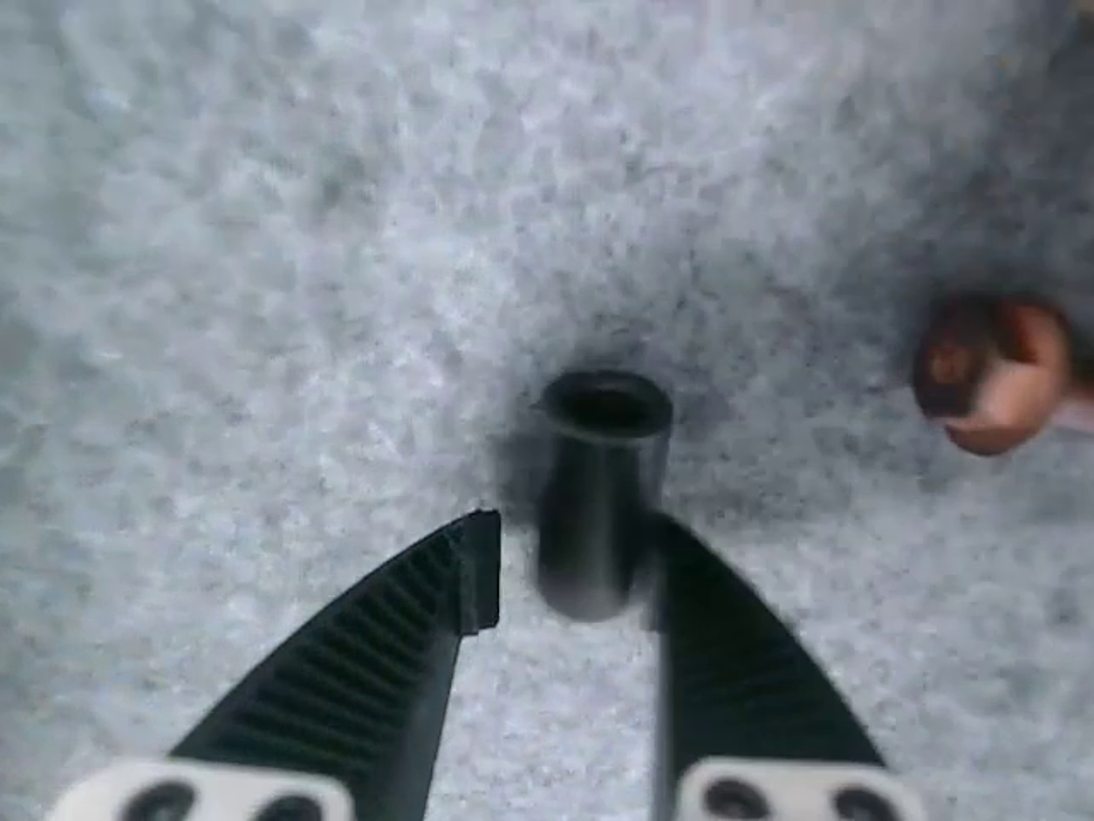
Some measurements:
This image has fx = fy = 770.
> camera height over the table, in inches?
4
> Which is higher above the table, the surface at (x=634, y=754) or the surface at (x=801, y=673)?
surface at (x=801, y=673)
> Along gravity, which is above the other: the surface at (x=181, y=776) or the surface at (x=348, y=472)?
surface at (x=181, y=776)
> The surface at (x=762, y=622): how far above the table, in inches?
1
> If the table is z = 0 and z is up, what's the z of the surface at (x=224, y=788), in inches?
2
